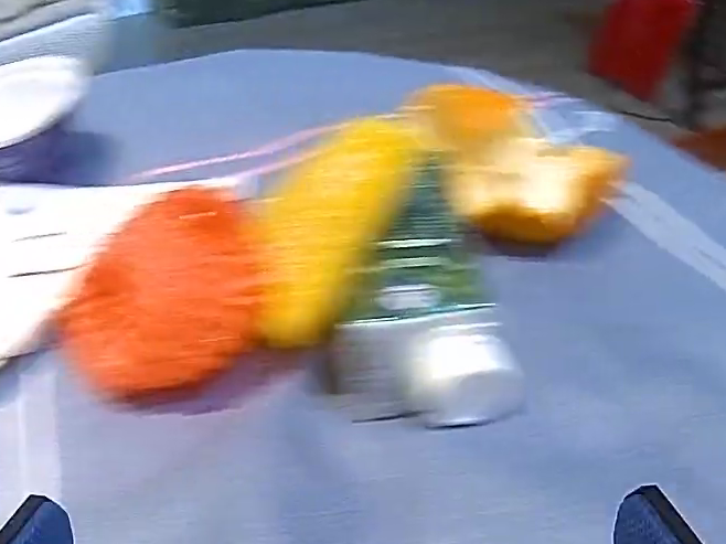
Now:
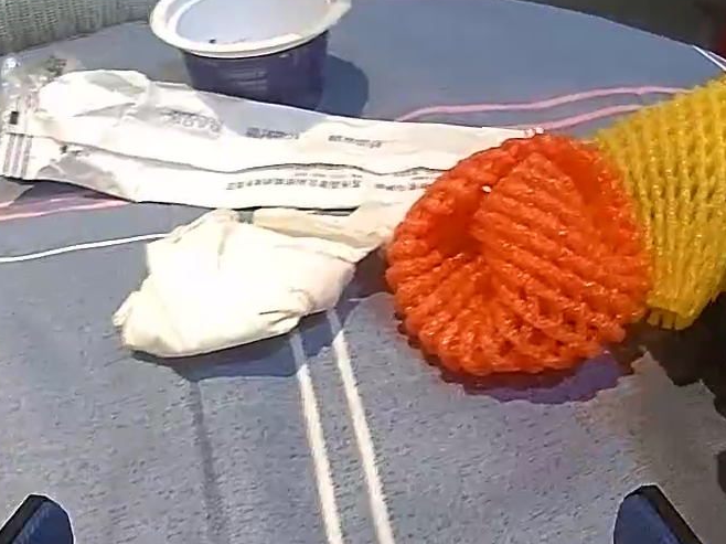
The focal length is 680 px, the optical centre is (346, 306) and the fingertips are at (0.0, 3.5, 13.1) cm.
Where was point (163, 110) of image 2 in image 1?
out of view
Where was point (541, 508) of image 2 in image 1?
[162, 502]
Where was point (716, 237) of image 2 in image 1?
[319, 259]
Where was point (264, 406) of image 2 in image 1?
out of view
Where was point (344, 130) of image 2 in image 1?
[72, 201]
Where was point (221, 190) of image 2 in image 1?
out of view
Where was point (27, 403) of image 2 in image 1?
out of view
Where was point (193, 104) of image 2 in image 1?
out of view
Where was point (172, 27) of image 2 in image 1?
out of view
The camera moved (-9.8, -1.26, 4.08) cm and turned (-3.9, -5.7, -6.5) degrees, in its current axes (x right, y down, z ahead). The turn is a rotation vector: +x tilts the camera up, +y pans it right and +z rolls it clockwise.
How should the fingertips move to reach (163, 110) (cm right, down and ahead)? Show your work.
Same point in image 1: out of view, so can't triangulate
Depth by eye ≈ 28.6 cm
Right of the camera ≈ -8.1 cm
Down from the camera ≈ -8.7 cm
From the fingertips = (right, down, depth) - fingertips = (-8.1, -8.7, 28.6) - (0.0, 3.5, 13.1) = (-8.1, -12.2, 15.5) cm
Would the fingertips close on that exact spot? no
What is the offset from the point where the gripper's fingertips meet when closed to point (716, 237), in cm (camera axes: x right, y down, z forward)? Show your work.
Same point in image 1: (319, 259)
Lens distortion: too large to triangulate
Depth by eye ≈ 18.6 cm
Right of the camera ≈ 11.4 cm
Down from the camera ≈ -2.1 cm
From the fingertips = (right, down, depth) - fingertips = (11.4, -2.1, 18.6) - (0.0, 3.5, 13.1) = (11.4, -5.6, 5.5) cm
Would the fingertips close on that exact spot? no
